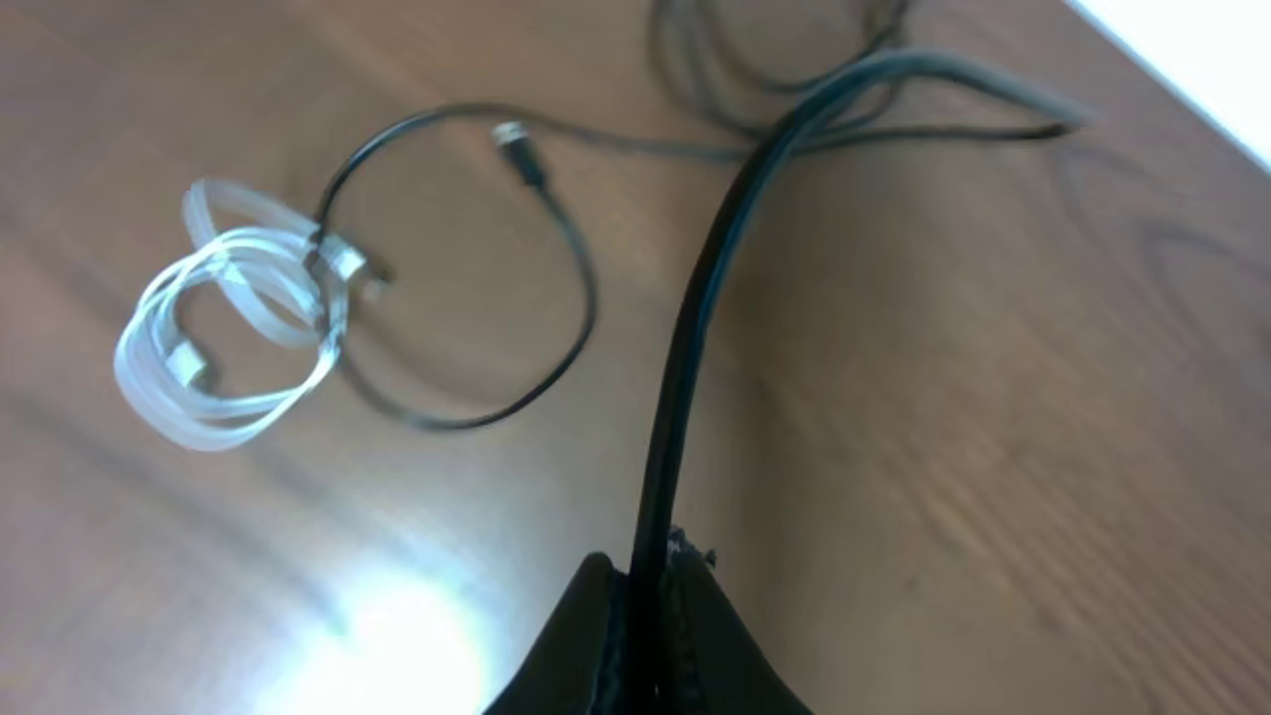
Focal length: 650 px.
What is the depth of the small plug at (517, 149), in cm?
37.9
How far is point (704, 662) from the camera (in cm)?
6.1
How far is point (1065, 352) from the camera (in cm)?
39.8
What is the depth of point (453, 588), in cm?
33.7
